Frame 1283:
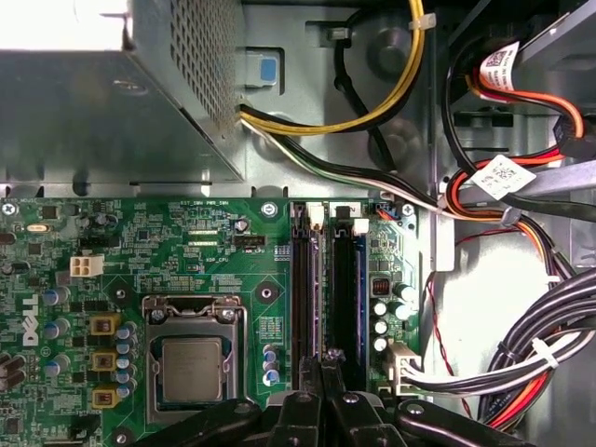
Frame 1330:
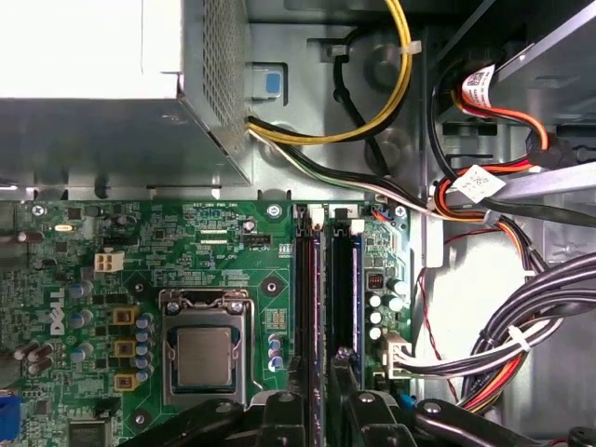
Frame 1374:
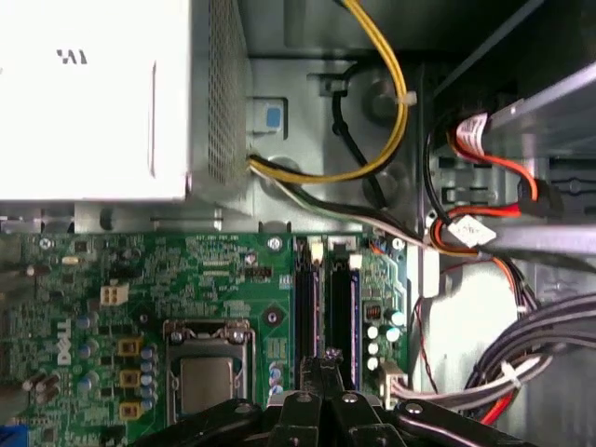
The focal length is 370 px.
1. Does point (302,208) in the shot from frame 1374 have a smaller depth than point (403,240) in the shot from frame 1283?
No
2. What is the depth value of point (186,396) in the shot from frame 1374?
210 mm
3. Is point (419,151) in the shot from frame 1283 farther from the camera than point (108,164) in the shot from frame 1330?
Yes
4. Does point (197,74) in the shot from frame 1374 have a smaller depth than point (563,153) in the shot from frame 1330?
Yes
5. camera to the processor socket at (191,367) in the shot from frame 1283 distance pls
186 mm
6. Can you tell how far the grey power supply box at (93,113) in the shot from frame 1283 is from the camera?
79 mm
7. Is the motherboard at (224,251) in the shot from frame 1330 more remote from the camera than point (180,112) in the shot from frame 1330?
Yes
